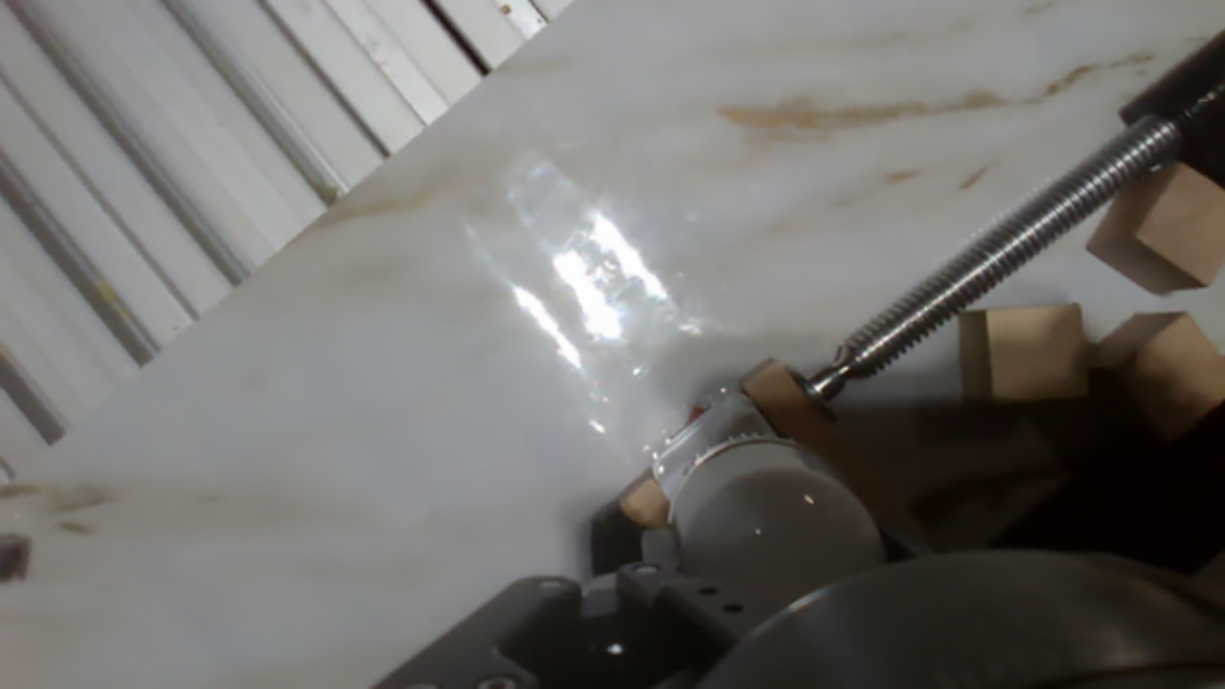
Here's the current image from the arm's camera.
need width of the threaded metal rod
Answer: 1.6 centimeters.
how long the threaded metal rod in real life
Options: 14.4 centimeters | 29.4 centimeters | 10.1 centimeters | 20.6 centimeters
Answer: 14.4 centimeters
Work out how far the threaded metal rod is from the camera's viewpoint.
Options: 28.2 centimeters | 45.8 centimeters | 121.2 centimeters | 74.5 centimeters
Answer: 28.2 centimeters
